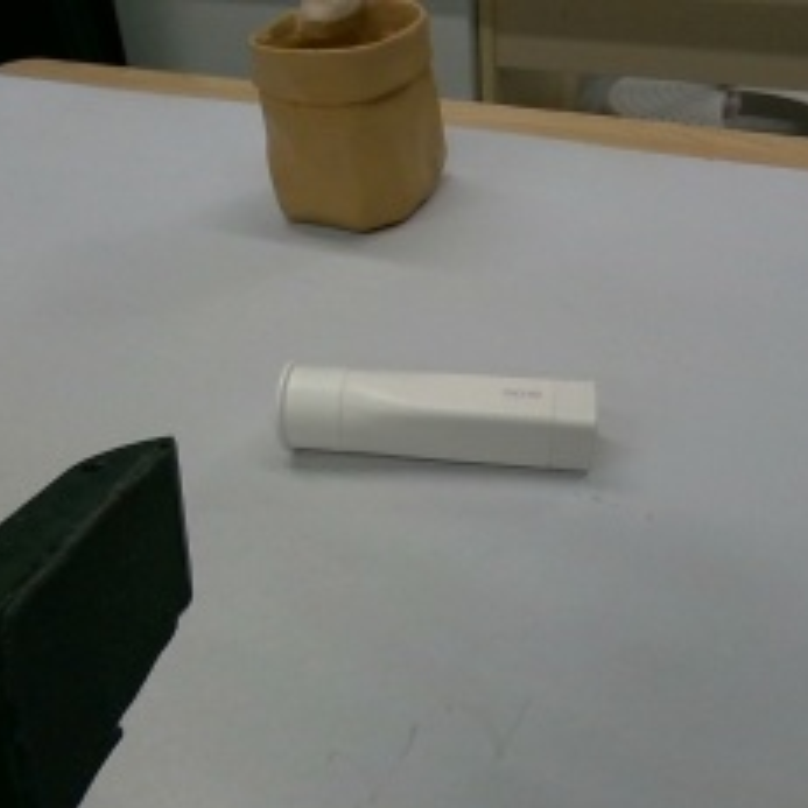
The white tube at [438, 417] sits 20.9cm from the camera.
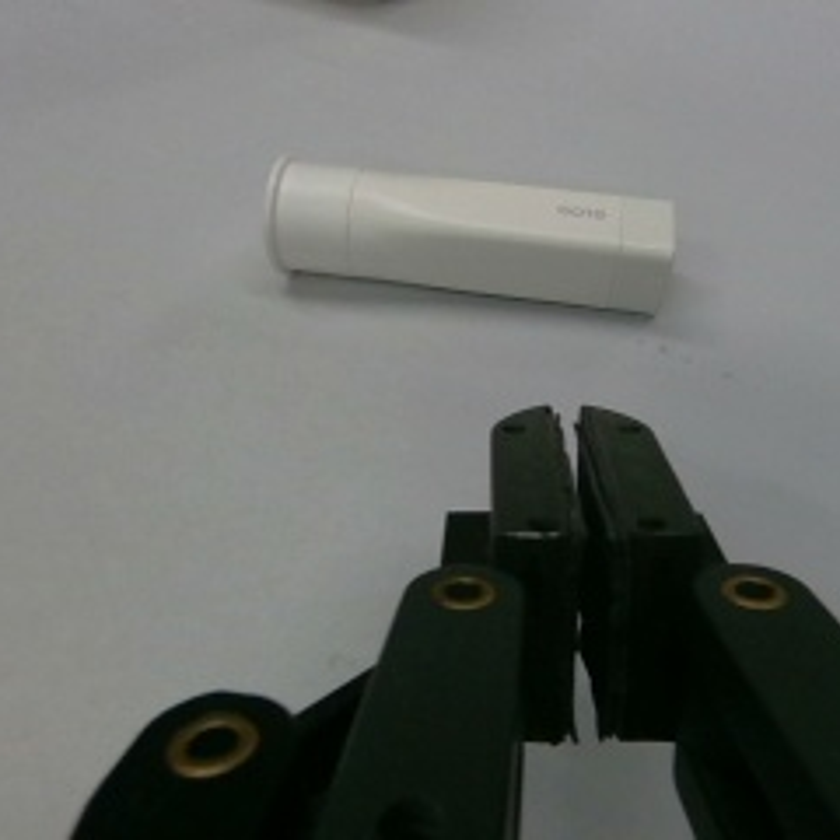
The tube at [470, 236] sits 16.5cm from the camera.
